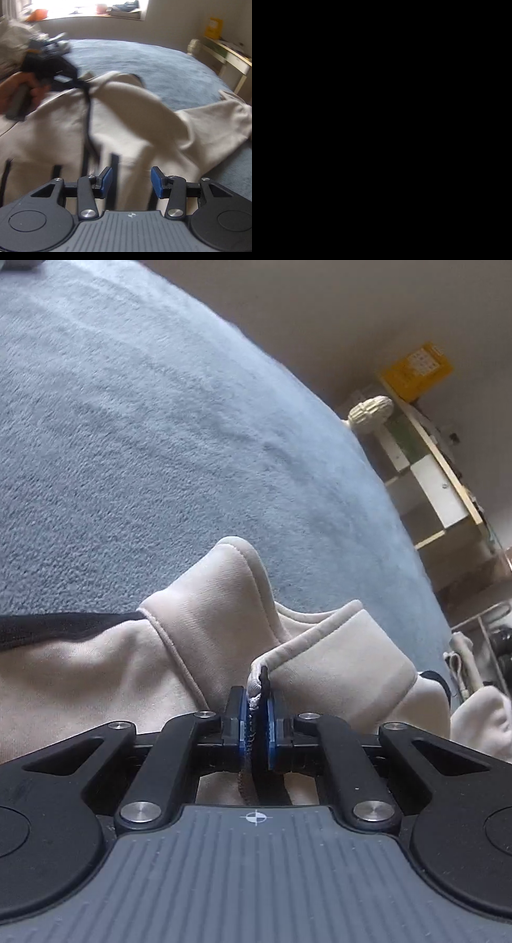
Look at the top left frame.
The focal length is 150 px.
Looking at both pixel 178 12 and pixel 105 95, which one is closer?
pixel 105 95

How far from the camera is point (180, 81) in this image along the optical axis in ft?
1.630

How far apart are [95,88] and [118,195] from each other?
239 mm

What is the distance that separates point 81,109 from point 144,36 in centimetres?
145.8

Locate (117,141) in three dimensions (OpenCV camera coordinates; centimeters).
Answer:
(-1.4, 2.5, 25.1)

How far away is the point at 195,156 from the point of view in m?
0.248

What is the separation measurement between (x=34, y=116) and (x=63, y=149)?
11.7cm

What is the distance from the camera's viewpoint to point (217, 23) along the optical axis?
1.044 meters

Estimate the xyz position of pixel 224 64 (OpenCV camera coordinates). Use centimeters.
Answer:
(91.4, -60.0, 109.5)

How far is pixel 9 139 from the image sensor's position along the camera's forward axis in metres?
0.229

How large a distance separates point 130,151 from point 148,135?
59 millimetres

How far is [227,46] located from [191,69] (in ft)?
2.877

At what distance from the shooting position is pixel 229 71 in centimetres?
105.9

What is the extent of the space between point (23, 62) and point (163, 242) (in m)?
0.305

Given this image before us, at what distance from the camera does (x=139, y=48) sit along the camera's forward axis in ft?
2.418

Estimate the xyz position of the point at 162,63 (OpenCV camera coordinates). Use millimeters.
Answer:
(159, -275, 602)

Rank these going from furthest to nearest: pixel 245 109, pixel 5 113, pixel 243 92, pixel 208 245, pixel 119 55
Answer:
1. pixel 243 92
2. pixel 119 55
3. pixel 245 109
4. pixel 5 113
5. pixel 208 245

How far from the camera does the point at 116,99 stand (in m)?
0.307

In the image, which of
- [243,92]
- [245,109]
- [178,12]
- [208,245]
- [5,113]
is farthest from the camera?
[178,12]

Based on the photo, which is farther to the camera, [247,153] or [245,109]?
[245,109]

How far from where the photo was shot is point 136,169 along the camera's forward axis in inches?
8.03

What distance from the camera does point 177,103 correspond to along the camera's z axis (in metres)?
0.388

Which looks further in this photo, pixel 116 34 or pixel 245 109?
pixel 116 34
